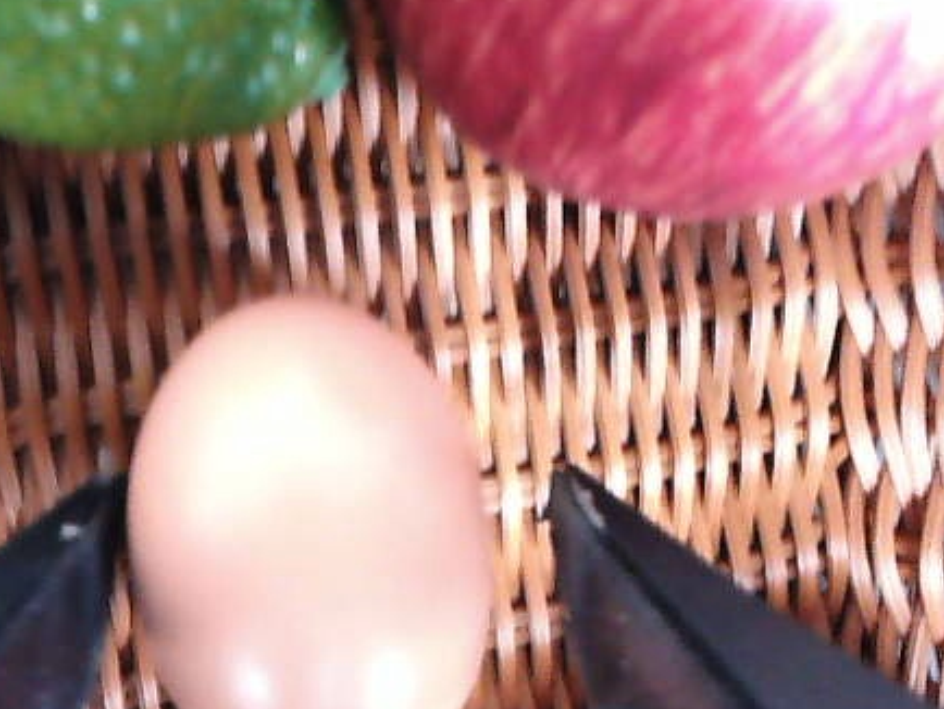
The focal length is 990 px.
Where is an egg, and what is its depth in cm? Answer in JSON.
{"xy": [312, 540], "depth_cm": 10.4}
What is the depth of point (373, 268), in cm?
13.9
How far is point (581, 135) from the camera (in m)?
0.087
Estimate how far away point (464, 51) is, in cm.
8.8
